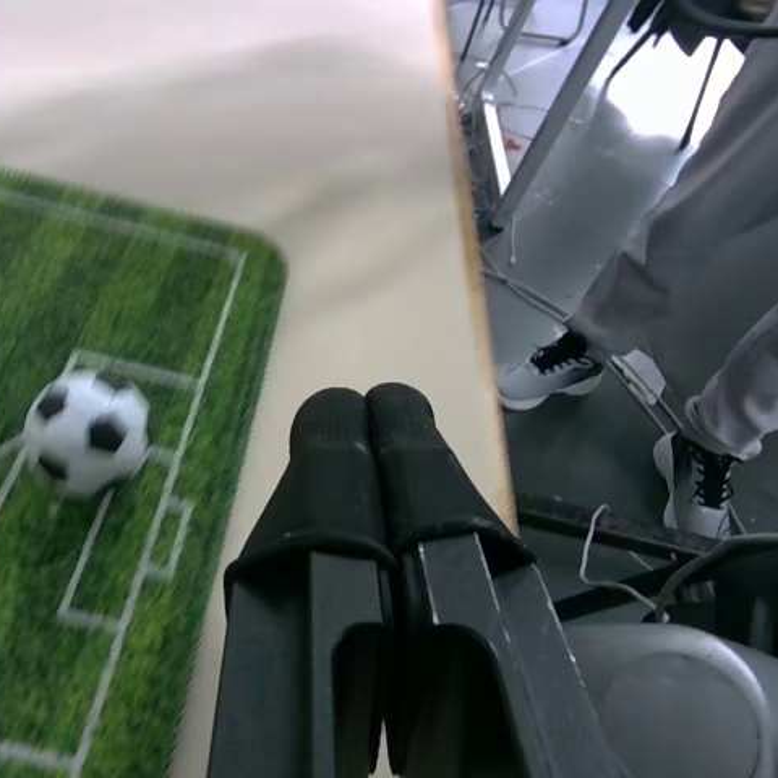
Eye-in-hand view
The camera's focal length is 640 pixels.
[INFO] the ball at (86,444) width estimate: 0.024 meters.
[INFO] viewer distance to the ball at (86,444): 0.124 meters.
